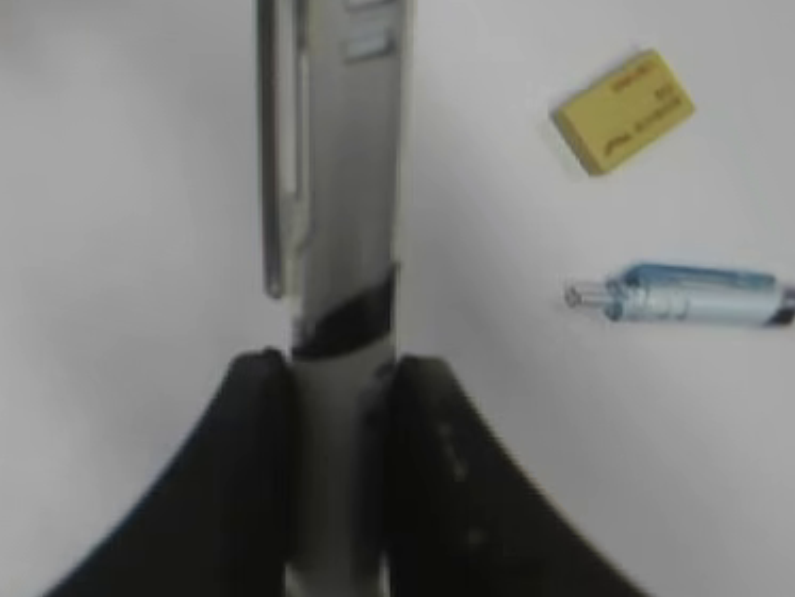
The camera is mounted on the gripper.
What does the yellow eraser measure across in cm? No need to be exact. Digits only. Answer: 2
what depth is the yellow eraser at
Give it in cm. No need to be exact. Digits only. Answer: 28
What's the end-to-end length of the yellow eraser in cm? No need to be exact. Digits only. Answer: 3
